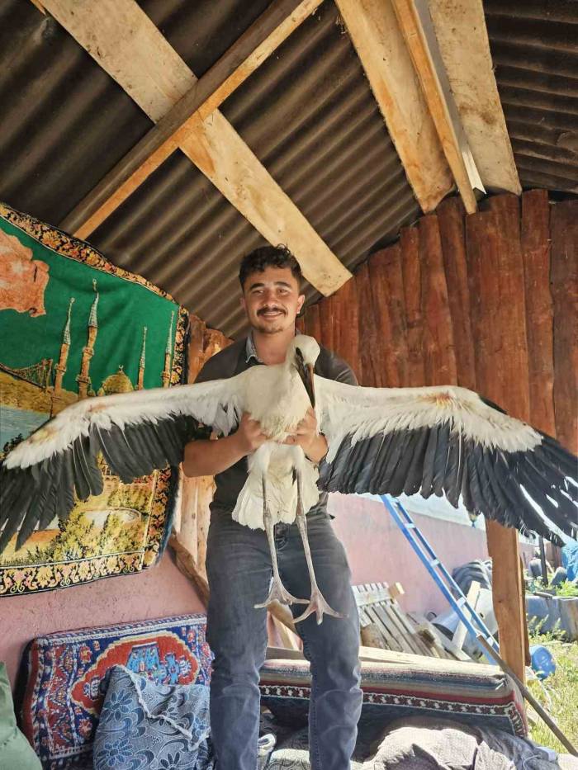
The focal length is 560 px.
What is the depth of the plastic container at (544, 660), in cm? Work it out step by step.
Opposite edges: (542, 645), (542, 680)
True size ≈ 33.2 cm
Apparent size = 680 − 645 = 35 px
Depth = focal length × true size ÷ apparent size = 560 × 33.2 ÷ 35 = 531.2 cm
